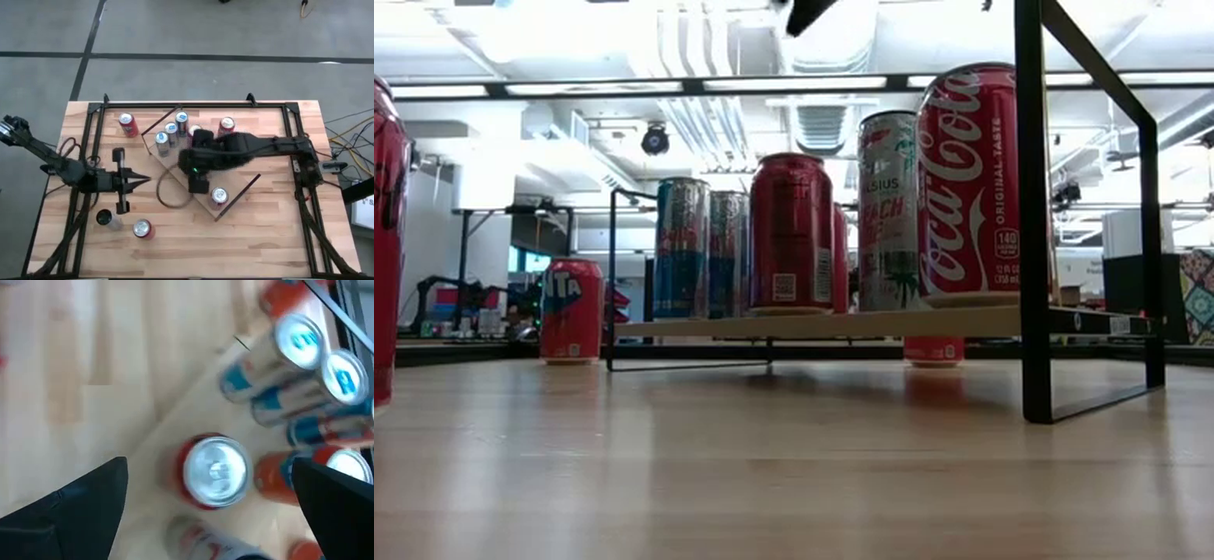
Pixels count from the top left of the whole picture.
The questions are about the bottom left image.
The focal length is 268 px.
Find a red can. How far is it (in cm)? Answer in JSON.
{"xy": [214, 470], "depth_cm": 20.8}
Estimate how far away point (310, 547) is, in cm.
37.0
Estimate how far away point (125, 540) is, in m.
0.295
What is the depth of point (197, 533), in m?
0.241
